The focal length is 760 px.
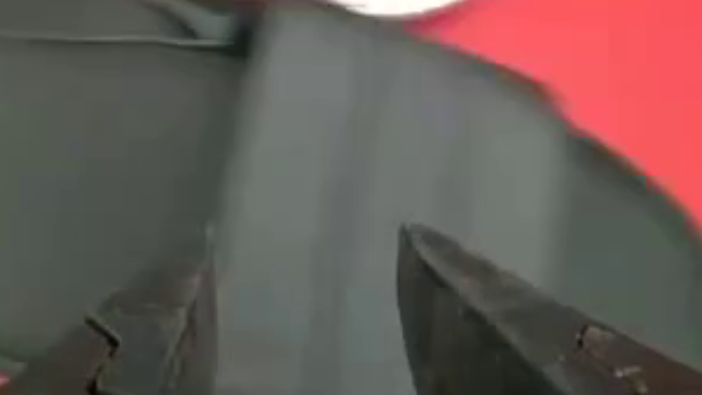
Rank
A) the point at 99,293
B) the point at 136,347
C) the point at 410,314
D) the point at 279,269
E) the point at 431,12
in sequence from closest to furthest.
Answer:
the point at 136,347
the point at 410,314
the point at 279,269
the point at 99,293
the point at 431,12

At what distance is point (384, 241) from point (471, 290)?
0.094 metres

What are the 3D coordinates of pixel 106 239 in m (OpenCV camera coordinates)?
(-0.067, 0.012, 0.201)

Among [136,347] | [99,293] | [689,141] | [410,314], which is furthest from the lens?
[689,141]

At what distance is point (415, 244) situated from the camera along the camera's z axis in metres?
0.101

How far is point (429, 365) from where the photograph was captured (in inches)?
3.82

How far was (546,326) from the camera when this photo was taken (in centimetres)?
7.8

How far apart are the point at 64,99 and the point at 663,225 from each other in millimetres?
193

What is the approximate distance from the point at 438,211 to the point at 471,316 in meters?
0.103

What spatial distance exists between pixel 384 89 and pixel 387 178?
0.072 feet

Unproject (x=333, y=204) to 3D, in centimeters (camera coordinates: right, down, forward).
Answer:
(-0.5, 0.1, 17.9)

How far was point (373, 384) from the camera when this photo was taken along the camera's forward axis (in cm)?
17.3

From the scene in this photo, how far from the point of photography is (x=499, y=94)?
0.196m

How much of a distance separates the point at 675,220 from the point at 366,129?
0.429 feet

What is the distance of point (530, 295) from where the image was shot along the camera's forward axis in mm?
86

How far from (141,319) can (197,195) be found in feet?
0.444

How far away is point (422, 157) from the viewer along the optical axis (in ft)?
0.611

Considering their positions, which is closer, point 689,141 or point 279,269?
point 279,269

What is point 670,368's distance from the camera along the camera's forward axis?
0.235 ft

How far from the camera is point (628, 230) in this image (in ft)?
0.853

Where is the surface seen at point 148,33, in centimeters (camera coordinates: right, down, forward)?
(-6.0, -4.8, 21.5)

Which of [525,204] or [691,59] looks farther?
[691,59]
